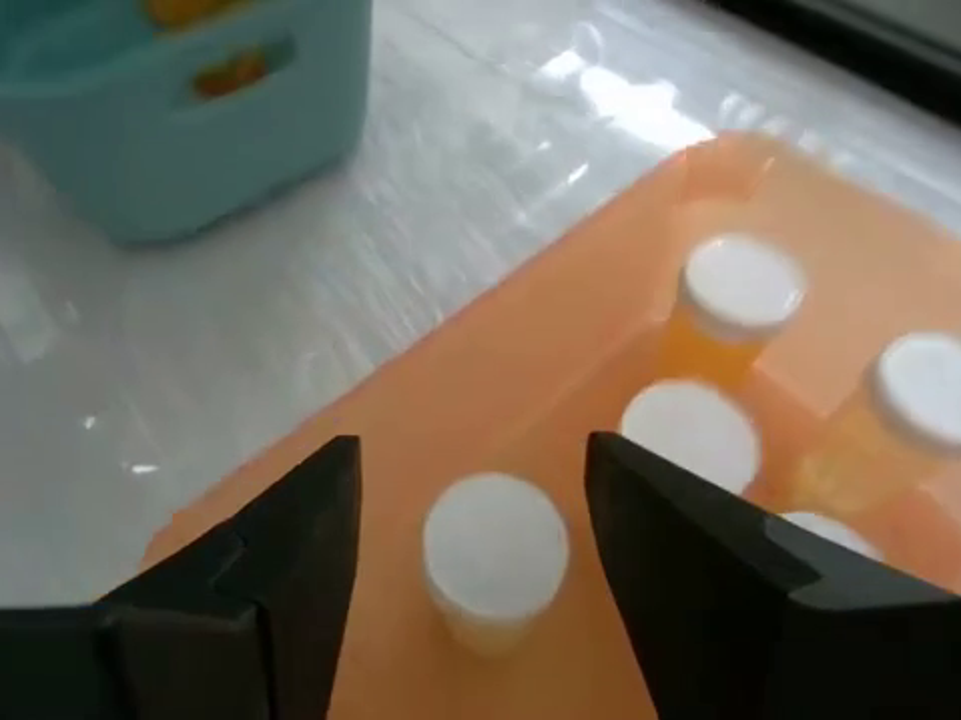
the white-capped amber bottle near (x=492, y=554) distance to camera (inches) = 5
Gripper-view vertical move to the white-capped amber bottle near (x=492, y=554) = down
